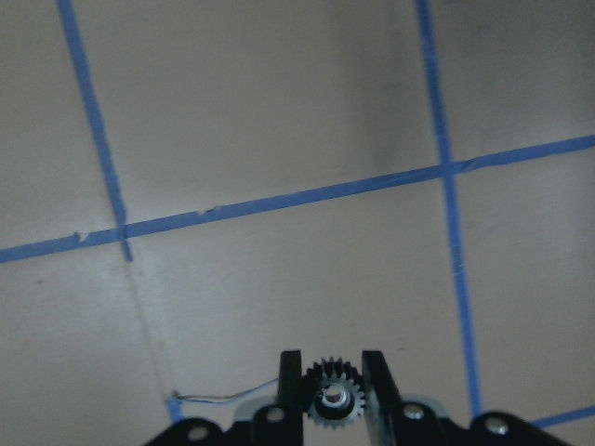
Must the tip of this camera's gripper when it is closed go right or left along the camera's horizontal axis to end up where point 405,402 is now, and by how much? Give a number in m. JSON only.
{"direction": "right", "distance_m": 0.017}

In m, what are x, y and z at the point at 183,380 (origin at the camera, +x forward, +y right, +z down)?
(0.346, -0.093, 0.126)

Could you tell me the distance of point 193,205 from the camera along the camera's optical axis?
1.053 ft

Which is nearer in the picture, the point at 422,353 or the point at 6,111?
the point at 6,111

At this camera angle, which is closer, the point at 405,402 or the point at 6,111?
the point at 405,402

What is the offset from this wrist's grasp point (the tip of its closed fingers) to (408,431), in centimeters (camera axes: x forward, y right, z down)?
(-5.5, 1.5, -0.7)

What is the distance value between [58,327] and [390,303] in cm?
25.8

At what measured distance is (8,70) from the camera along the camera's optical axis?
0.958 feet

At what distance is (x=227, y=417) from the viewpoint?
0.355 meters

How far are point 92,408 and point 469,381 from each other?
0.311 meters

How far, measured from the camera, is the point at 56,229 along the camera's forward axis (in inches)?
12.39

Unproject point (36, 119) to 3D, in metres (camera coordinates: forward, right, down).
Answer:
(0.300, -0.183, -0.072)

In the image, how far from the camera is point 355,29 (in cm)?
31.0

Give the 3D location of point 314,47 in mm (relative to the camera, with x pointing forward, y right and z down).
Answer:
(309, 11, -125)

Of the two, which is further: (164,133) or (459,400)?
(459,400)

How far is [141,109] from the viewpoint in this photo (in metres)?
0.305

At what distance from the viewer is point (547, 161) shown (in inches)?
13.45

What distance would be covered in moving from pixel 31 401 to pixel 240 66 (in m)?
0.304

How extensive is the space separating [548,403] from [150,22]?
1.474 ft

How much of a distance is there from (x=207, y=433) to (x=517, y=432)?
0.074 metres

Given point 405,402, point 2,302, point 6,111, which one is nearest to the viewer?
point 405,402

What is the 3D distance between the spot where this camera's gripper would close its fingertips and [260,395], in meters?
0.216

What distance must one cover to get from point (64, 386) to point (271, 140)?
250 mm

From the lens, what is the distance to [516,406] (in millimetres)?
380

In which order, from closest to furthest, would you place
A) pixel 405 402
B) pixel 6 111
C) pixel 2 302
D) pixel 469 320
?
1. pixel 405 402
2. pixel 6 111
3. pixel 2 302
4. pixel 469 320

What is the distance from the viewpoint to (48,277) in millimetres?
320

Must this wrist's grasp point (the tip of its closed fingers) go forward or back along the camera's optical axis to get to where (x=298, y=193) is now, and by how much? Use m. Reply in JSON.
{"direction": "forward", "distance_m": 0.167}
